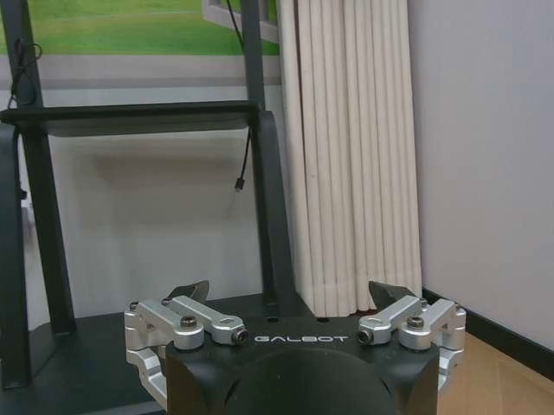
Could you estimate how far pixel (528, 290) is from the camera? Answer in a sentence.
Seen from the camera, pixel (528, 290) lies at a depth of 0.712 meters.
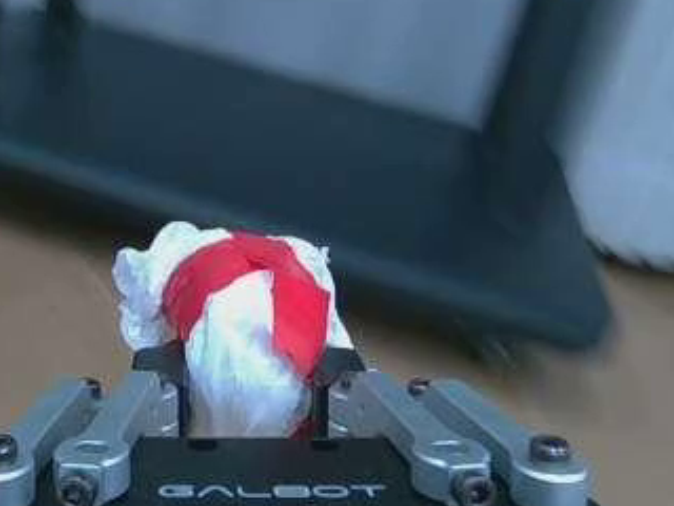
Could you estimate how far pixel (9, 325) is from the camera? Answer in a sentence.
Seen from the camera, pixel (9, 325) lies at a depth of 0.510 meters.
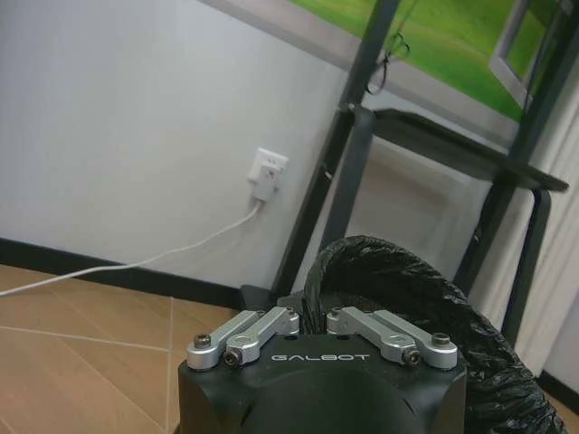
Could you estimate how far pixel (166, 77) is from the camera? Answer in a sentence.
Seen from the camera, pixel (166, 77) lies at a depth of 0.793 meters.
